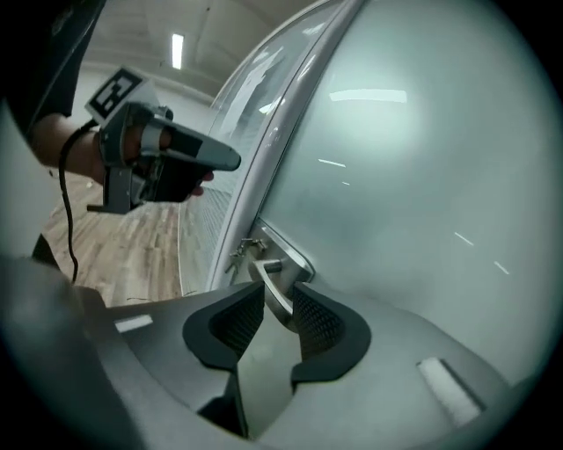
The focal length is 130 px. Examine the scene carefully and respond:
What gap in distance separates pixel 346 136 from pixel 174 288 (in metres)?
1.700

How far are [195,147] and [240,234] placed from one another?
0.188 meters

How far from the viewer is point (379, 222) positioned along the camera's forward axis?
0.132 meters

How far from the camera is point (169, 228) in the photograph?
1655 millimetres

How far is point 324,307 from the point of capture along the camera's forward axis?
0.224 ft

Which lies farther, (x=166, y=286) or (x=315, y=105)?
(x=166, y=286)

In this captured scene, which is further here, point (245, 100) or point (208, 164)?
point (245, 100)

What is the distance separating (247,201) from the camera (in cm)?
25.2

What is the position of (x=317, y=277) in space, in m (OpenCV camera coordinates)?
(0.048, 0.080, 0.178)

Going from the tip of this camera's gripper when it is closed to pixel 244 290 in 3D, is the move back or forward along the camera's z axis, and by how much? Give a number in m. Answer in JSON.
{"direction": "back", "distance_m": 0.023}

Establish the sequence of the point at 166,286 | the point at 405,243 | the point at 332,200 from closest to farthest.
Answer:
the point at 405,243 < the point at 332,200 < the point at 166,286

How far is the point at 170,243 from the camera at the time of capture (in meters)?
1.470

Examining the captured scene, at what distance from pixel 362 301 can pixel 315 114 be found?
296 mm

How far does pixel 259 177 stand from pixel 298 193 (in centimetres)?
8.2

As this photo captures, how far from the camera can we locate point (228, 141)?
0.480 metres

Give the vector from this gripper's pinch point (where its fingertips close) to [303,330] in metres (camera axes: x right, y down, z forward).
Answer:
(0.023, 0.031, -0.022)

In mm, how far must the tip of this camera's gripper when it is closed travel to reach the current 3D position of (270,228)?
162

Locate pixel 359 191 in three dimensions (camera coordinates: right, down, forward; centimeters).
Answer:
(9.6, -3.8, 15.3)

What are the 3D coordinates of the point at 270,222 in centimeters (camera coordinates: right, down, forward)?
(-2.6, 0.3, 26.4)

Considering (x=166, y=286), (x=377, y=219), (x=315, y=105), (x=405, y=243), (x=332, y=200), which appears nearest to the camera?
(x=405, y=243)

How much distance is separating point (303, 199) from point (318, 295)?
0.536 ft

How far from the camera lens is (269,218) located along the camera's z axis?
268mm

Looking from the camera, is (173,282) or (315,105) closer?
(315,105)

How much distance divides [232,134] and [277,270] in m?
0.533

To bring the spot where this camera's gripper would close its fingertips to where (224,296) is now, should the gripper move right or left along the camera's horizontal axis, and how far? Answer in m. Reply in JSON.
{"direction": "left", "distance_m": 0.029}

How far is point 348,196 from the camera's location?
0.533 ft

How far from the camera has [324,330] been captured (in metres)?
0.065
